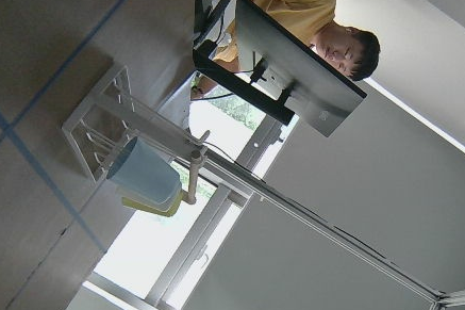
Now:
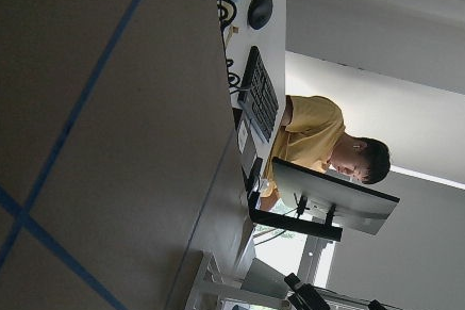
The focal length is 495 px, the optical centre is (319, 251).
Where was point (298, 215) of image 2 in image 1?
[251, 81]
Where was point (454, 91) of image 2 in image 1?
[461, 21]
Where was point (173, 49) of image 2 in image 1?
out of view
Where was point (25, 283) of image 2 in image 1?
out of view
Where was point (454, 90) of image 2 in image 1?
[462, 20]
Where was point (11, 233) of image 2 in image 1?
out of view
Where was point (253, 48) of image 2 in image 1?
out of view
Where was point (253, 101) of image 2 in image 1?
out of view
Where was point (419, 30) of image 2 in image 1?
out of view
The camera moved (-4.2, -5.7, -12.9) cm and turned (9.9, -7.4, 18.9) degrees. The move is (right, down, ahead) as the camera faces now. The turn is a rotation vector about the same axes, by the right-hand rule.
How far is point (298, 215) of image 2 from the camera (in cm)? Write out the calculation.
Same point in image 1: (251, 81)
Lens distortion: small
With the camera's turn undone = (251, 81) rotated by (-9.9, 7.4, -18.9) degrees = (281, 191)
Disparity in y = 191 − 215 = -24 px
Pixels from centre = 191 − 251 = -60 px
Depth = (focal length × move down − pixels from centre × move ahead) ÷ disparity = (495 × (-5.7) − (-60) × (-12.9)) ÷ (-24) = (-2821.5 − 774) ÷ (-24) = -3595.5 ÷ (-24) = 149.8 cm
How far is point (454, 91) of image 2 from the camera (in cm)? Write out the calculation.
Same point in image 1: (461, 21)
Lens distortion: small
With the camera's turn undone = (461, 21) rotated by (-9.9, 7.4, -18.9) degrees = (452, 69)
Disparity in y = 69 − 91 = -22 px
Pixels from centre = 69 − 251 = -182 px
Depth = (focal length × move down − pixels from centre × move ahead) ÷ disparity = (495 × (-5.7) − (-182) × (-12.9)) ÷ (-22) = (-2821.5 − 2347.8) ÷ (-22) = -5169.3 ÷ (-22) = 235.0 cm
